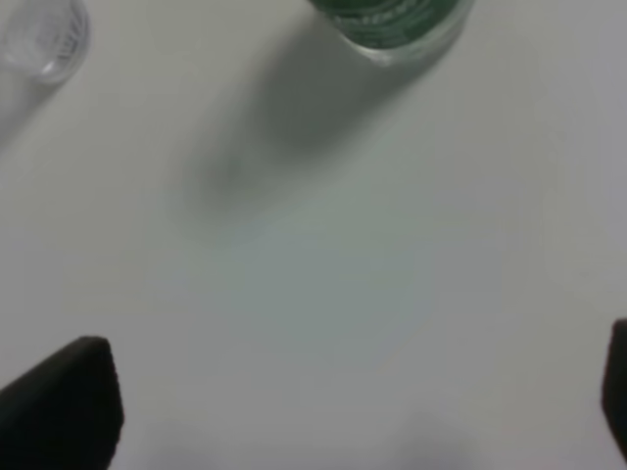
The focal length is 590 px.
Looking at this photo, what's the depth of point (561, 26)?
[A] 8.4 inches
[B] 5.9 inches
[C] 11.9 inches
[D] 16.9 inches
[A] 8.4 inches

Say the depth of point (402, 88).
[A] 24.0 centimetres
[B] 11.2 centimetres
[A] 24.0 centimetres

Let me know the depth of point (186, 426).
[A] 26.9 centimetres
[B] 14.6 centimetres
[A] 26.9 centimetres

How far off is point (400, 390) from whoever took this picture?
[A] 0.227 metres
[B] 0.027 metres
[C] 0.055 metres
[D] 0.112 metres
[A] 0.227 metres

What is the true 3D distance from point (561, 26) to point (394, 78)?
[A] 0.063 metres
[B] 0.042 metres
[A] 0.063 metres

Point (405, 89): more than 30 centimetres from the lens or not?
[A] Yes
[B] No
[B] No

